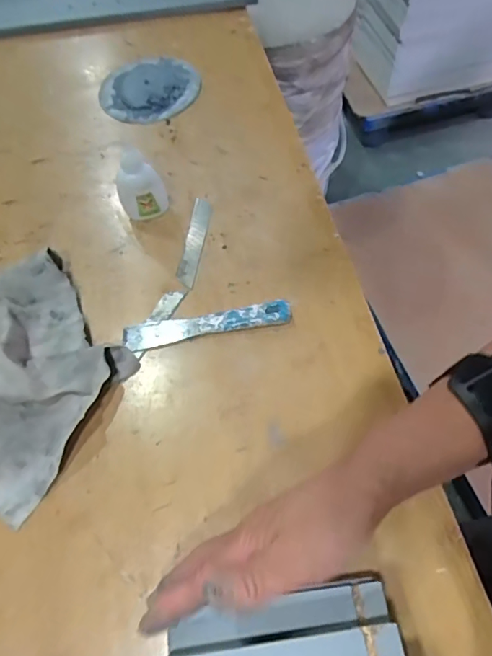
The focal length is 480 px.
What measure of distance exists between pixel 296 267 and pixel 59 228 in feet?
0.783

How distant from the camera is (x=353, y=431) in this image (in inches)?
14.03

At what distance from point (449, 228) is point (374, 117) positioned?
488 millimetres

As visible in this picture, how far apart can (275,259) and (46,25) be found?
483 millimetres

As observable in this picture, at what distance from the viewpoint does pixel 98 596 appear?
1.048ft

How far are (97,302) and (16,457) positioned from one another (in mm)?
143

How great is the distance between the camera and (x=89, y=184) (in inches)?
19.69

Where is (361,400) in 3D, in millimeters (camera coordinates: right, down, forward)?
(88, 55, 367)

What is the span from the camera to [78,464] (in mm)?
361

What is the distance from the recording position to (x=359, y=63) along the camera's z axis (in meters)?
1.512

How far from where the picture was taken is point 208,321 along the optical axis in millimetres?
403

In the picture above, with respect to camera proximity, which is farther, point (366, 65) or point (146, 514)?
point (366, 65)

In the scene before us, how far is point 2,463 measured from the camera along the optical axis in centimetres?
36.4

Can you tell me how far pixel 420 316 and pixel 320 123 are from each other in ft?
1.683

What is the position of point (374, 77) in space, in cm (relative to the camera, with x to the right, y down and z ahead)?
(38.9, -76.1, 146.0)

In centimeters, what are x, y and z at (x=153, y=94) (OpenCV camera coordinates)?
(-10.6, -26.8, 55.2)

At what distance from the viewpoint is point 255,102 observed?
54.3cm

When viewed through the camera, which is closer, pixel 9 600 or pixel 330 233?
pixel 9 600

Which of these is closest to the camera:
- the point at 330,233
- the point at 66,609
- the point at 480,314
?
the point at 66,609

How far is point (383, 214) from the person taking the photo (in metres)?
1.218

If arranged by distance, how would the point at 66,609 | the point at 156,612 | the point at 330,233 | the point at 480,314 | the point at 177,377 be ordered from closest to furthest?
the point at 156,612
the point at 66,609
the point at 177,377
the point at 330,233
the point at 480,314

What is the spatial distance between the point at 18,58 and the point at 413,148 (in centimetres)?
137.6

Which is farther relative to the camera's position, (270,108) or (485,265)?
(485,265)
